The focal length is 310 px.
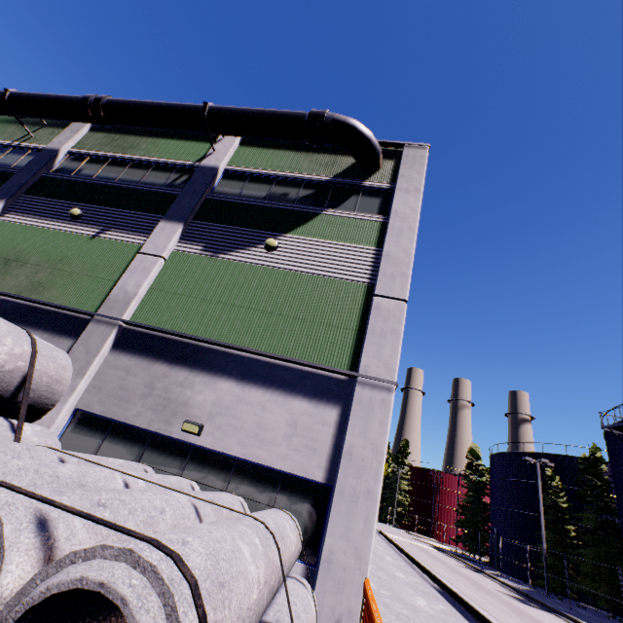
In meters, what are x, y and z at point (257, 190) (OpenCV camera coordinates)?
(-2.14, -4.79, 12.32)

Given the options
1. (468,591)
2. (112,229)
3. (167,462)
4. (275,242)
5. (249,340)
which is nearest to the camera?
(167,462)

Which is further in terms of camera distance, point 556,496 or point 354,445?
point 556,496

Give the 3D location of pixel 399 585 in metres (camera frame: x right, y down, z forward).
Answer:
(3.91, 12.16, 13.82)

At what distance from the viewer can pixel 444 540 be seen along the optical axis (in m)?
58.7

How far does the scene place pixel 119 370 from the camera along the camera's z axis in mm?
8664

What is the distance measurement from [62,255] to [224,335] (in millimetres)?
7187

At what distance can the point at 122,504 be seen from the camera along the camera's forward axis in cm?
283

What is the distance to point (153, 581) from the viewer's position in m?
1.58

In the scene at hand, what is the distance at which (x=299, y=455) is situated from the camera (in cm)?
725

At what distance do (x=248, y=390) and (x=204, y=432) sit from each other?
55.8 inches

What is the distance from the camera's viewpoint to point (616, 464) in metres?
22.6

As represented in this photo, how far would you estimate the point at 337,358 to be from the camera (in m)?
8.38

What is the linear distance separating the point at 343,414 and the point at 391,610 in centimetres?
658

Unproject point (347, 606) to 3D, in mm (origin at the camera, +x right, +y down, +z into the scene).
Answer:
(651, 5409, 5703)

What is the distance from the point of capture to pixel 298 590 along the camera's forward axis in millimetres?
5027

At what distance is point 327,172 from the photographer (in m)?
12.4

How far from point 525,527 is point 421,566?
21804 mm

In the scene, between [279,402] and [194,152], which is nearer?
[279,402]

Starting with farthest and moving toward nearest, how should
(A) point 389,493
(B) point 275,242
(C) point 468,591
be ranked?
(A) point 389,493 > (C) point 468,591 > (B) point 275,242

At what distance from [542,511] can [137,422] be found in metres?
34.6

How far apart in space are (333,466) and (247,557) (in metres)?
4.68

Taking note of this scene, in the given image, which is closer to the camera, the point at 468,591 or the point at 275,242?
the point at 275,242
